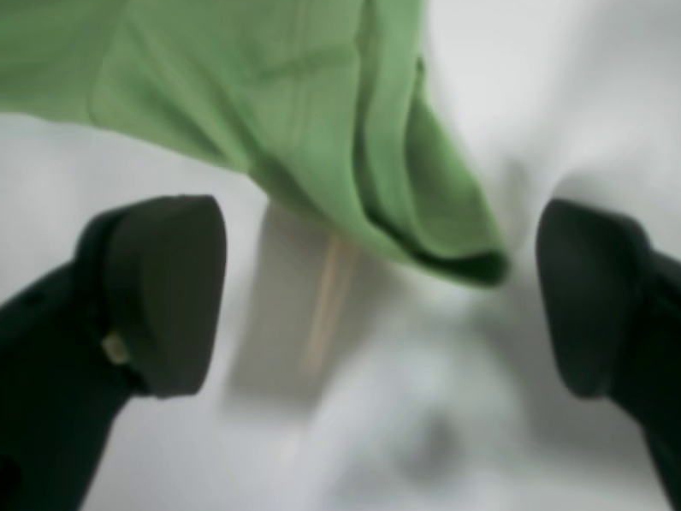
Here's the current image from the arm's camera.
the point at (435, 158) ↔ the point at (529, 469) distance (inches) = 3.3
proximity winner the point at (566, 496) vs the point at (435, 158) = point at (566, 496)
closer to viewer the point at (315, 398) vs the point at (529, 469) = point at (529, 469)
